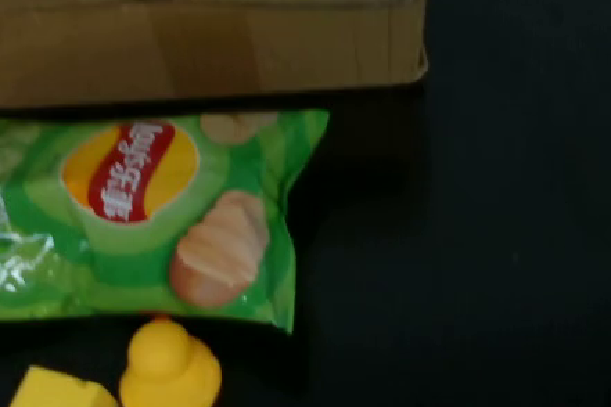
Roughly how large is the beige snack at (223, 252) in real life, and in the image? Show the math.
Real span ≈ 5.5 cm
Edge pixels: (181, 297), (263, 211)
Span in pixels = sqrt((263 - 181)^2 + (297 - 211)^2) = 119 px
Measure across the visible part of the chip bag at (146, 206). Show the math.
Real span ≈ 9.9 cm
Edge pixels: (146, 121), (146, 312)
Span in pixels = 312 - 121 = 191 px
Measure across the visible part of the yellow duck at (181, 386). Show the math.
Real span ≈ 4.6 cm
Edge pixels: (128, 360), (212, 402)
Span in pixels = sqrt((212 - 128)^2 + (402 - 360)^2) = 94 px
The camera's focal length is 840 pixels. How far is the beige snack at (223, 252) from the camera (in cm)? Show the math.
Distance from the camera = focal length * real span / span in pixels = 840 * 5.5 / 119 = 38.8 cm
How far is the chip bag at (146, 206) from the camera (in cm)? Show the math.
Distance from the camera = focal length * real span / span in pixels = 840 * 9.9 / 191 = 43.5 cm
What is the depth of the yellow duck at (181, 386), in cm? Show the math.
Distance from the camera = focal length * real span / span in pixels = 840 * 4.6 / 94 = 41.1 cm
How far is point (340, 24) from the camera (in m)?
0.47
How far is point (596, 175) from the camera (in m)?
0.50
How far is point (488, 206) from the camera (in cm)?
48.8
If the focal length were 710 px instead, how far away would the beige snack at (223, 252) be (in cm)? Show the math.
Distance from the camera = focal length * real span / span in pixels = 710 * 5.5 / 119 = 32.8 cm
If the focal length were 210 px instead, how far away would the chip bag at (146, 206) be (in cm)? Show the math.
Distance from the camera = focal length * real span / span in pixels = 210 * 9.9 / 191 = 10.9 cm
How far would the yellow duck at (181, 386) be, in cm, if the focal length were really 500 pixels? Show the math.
Distance from the camera = focal length * real span / span in pixels = 500 * 4.6 / 94 = 24.5 cm
